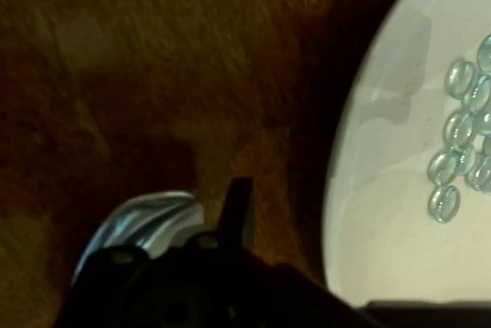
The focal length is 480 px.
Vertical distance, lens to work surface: 13.6 cm
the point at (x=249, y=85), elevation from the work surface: 0.0 cm
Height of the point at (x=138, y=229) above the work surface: 2.2 cm
